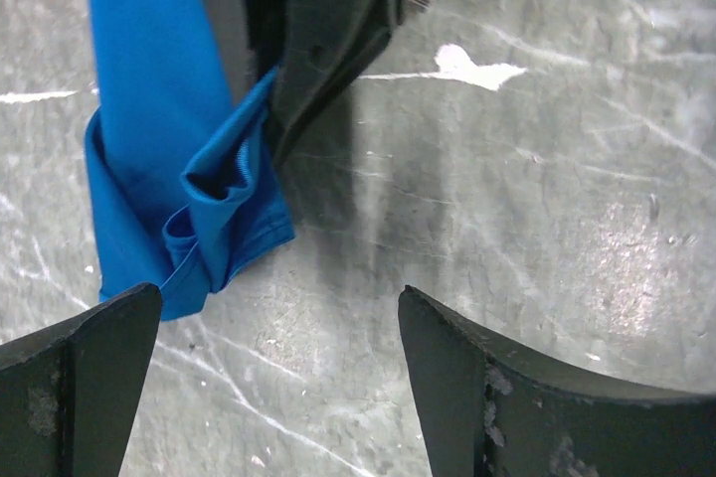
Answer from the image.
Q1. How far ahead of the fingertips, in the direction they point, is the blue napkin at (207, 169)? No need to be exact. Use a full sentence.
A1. Measured along the approach axis, the fingertips are short of the blue napkin at (207, 169) by 0.03 m.

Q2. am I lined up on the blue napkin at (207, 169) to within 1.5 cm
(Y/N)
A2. N

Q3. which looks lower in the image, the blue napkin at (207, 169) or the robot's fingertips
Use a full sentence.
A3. In the image, the robot's fingertips appear lower than the blue napkin at (207, 169).

